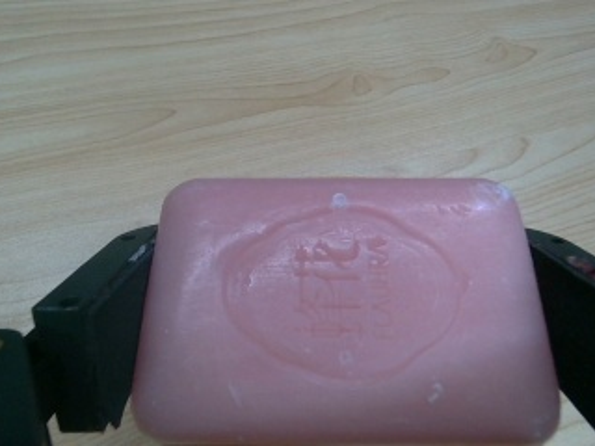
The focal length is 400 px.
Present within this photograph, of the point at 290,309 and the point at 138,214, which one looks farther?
the point at 138,214

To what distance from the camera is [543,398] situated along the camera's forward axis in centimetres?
7.1

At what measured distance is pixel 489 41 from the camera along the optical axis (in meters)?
0.263

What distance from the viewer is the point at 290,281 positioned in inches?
2.91

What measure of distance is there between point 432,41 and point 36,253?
0.251 m

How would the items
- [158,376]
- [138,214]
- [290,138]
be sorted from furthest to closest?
[290,138] → [138,214] → [158,376]

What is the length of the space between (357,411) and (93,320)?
0.149ft

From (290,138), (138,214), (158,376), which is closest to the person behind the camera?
(158,376)

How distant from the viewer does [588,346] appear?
2.76 inches

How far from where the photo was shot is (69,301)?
6.4 cm

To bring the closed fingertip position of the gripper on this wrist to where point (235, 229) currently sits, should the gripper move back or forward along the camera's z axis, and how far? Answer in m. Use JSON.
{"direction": "back", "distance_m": 0.035}

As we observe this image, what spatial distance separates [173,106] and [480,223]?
177 mm

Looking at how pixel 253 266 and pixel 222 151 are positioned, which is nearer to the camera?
pixel 253 266

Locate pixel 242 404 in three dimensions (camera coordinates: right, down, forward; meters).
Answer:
(-0.009, 0.030, 0.067)

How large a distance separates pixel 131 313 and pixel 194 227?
0.064ft

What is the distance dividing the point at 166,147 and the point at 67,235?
61 millimetres

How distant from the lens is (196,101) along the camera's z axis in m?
0.214

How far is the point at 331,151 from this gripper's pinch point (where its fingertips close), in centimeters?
10.8

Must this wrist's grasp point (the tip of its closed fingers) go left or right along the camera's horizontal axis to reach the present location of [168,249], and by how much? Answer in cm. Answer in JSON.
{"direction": "left", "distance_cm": 3.4}

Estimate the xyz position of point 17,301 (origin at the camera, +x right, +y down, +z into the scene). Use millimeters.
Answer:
(-114, 32, 161)

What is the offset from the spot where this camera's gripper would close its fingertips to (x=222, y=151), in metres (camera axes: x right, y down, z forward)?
(-0.047, -0.043, 0.090)

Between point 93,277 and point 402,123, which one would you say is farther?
point 402,123

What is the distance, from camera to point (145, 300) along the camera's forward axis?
0.077m

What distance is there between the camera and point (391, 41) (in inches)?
9.91

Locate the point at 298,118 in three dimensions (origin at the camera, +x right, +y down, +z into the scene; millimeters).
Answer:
(0, -57, 217)

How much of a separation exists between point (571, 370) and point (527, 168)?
0.575 feet

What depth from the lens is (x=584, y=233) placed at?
0.207 m
